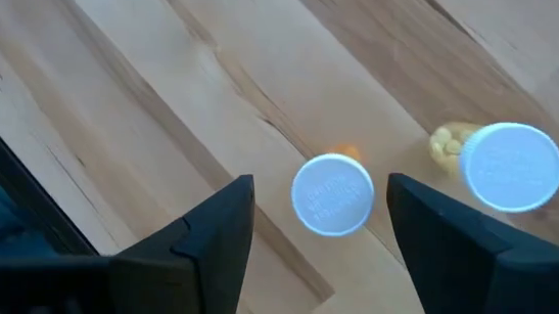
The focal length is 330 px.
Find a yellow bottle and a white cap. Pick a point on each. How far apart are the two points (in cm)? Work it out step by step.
Yellow bottle: at (448, 139), depth ≈ 15.4 cm
White cap: at (332, 191), depth ≈ 10.6 cm
Gap in the image plane ≈ 6.1 cm
Depth gap = 15.4 - 10.6 = 4.8 cm
Total distance = √(gap in the image plane² + depth gap²) = √(6.1² + 4.8²) = 7.8 cm
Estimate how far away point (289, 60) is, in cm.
16.9
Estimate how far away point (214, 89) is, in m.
0.18
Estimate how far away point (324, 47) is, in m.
0.17
